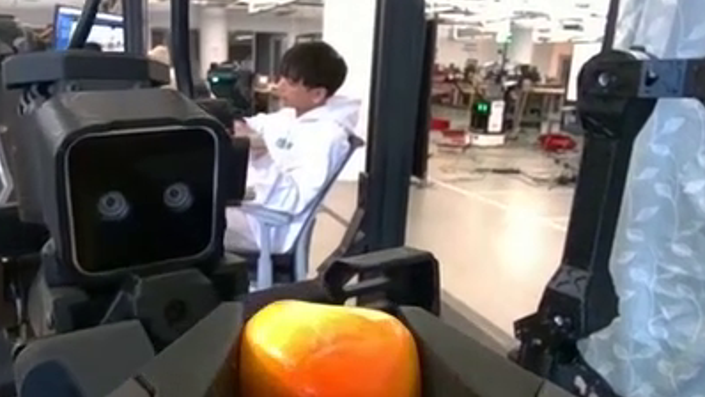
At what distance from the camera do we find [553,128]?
6205 millimetres

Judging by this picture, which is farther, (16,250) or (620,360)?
(620,360)

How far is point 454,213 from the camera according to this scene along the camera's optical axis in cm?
521.0

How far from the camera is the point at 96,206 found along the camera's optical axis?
15.7cm

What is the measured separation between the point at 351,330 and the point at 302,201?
2132mm

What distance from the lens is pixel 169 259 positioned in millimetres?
174

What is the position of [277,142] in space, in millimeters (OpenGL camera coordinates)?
(-298, 214, -2233)

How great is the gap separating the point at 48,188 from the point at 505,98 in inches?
247.30

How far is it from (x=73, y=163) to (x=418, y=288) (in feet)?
0.407

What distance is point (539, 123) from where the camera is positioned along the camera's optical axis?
20.467ft

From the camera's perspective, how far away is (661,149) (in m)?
2.334

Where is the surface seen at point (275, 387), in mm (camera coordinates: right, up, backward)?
(-12, -28, -83)

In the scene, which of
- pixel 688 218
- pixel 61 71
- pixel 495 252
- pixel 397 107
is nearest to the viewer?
pixel 61 71

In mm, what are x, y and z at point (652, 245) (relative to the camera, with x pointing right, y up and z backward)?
(1136, -187, -2362)

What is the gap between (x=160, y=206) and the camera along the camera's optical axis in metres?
0.168

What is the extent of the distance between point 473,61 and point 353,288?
19.996 feet

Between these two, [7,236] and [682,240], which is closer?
[7,236]

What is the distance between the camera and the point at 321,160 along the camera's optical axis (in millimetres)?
2214

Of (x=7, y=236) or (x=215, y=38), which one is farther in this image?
(x=215, y=38)

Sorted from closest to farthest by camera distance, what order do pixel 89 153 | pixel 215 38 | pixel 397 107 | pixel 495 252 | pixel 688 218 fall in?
pixel 89 153
pixel 397 107
pixel 688 218
pixel 495 252
pixel 215 38

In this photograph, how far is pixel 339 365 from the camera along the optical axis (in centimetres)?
8.5

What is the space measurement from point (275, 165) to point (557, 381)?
1602 mm

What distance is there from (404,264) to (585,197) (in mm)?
535
